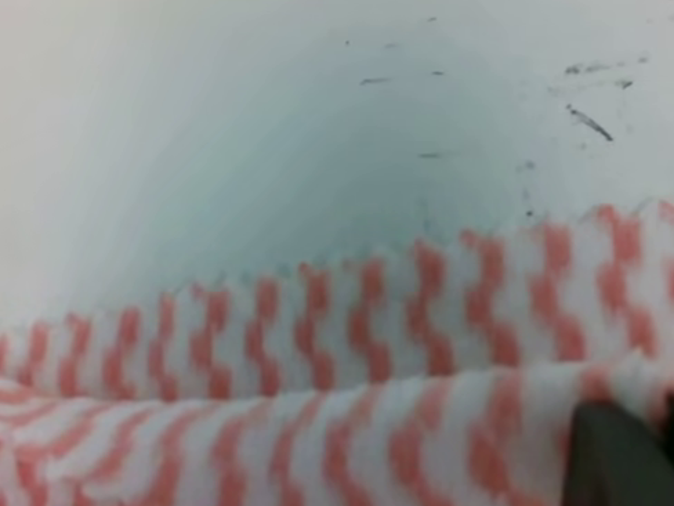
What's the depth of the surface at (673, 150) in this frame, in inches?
7.3 inches.
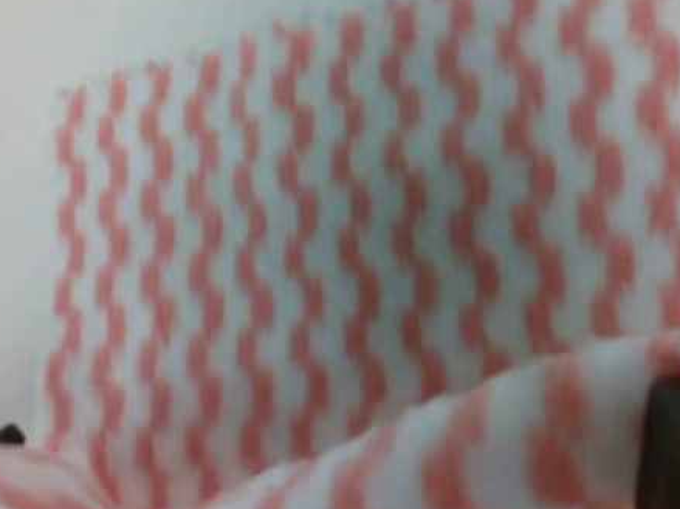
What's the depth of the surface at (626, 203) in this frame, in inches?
7.3 inches.
